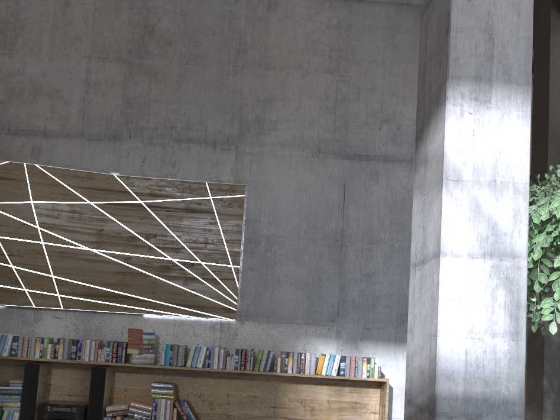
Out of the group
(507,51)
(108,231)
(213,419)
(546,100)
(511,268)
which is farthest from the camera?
(108,231)

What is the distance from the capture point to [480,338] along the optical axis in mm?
2290

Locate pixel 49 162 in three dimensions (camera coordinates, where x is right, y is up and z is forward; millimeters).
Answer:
(-2561, 512, 5918)

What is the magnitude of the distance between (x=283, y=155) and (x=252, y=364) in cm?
237

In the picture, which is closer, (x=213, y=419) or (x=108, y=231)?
(x=213, y=419)

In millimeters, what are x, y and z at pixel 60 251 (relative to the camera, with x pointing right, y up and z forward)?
(-2347, -445, 5526)

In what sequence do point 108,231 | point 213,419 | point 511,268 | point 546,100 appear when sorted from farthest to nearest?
point 108,231 > point 213,419 > point 546,100 > point 511,268

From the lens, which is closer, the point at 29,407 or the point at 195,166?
the point at 29,407

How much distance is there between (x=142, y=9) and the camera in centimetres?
638

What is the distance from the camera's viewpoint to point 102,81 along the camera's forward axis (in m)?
6.16

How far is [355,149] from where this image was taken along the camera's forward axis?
6092 millimetres

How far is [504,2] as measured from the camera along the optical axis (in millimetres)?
2671

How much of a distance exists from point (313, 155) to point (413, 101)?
1.33 metres

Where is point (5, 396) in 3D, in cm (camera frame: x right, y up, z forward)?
(-281, -189, 506)

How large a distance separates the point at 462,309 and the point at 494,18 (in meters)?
1.40

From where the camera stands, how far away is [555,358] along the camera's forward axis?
4395mm

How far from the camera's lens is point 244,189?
5.91m

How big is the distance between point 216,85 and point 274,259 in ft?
6.91

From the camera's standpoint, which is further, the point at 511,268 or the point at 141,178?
the point at 141,178

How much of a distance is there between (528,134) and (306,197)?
3.53 m

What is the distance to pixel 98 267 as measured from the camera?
5.57 meters

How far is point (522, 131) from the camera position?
2.52m

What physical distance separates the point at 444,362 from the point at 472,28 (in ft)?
5.22
